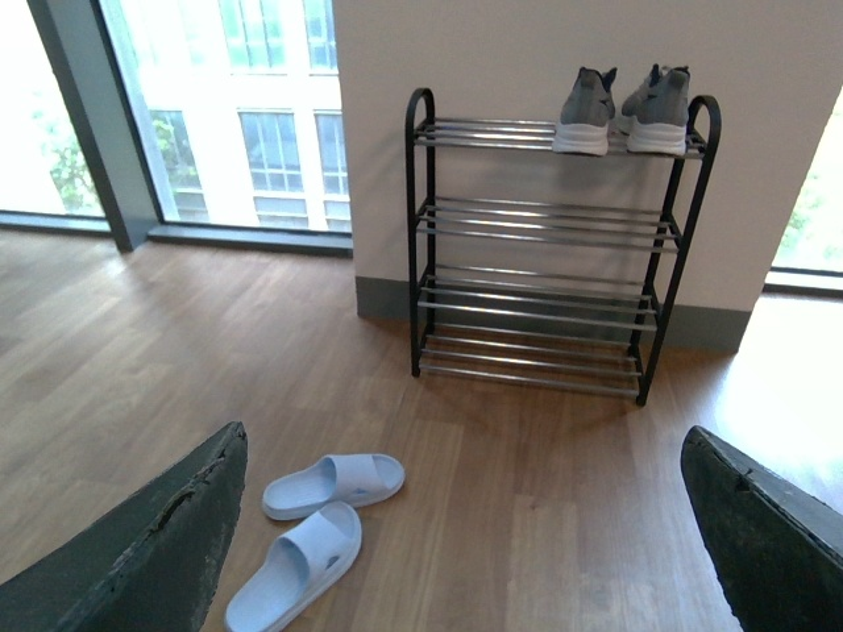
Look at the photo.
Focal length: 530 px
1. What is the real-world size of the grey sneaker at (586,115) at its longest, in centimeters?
11.5 cm
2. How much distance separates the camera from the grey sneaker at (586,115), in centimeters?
75.1 cm
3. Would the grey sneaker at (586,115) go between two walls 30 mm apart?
no
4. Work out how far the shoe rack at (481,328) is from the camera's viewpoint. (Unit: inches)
50.4 in
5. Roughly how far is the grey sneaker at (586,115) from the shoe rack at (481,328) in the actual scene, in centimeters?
62.1 cm
